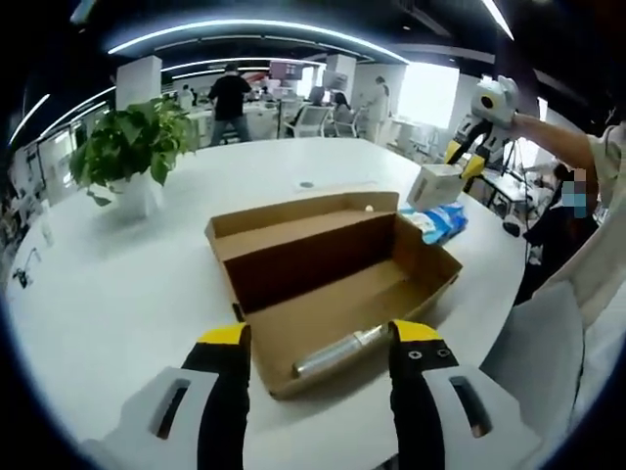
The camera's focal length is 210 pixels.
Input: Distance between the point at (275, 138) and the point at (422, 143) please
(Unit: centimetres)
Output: Estimated: 329.4 centimetres.
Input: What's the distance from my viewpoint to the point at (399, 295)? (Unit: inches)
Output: It's 12.2 inches away.
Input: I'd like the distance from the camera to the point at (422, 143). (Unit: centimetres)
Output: About 403.4 centimetres from the camera.
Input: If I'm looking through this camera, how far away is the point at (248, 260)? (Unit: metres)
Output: Estimated at 0.237 metres.
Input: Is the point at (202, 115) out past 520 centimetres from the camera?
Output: No.
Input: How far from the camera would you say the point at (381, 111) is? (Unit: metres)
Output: Maybe 3.112 metres.
